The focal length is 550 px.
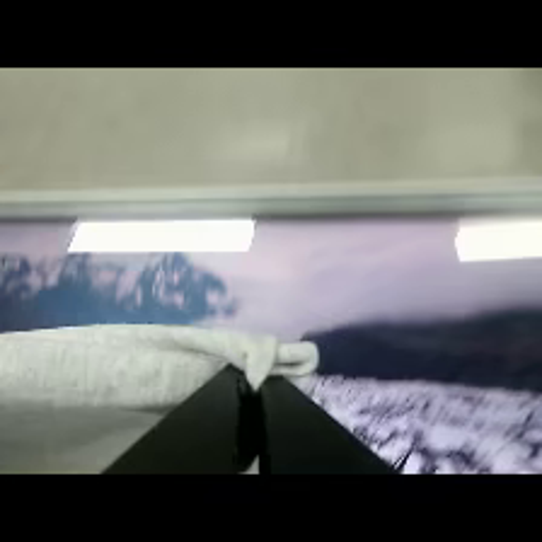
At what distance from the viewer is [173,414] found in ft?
0.405

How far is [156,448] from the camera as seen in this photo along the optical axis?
0.349 feet

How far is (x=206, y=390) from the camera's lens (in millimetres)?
139

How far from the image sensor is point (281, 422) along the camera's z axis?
0.396 ft

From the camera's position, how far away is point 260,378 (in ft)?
0.489

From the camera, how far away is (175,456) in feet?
0.339

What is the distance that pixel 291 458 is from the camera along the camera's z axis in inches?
4.12

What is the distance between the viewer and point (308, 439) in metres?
0.111
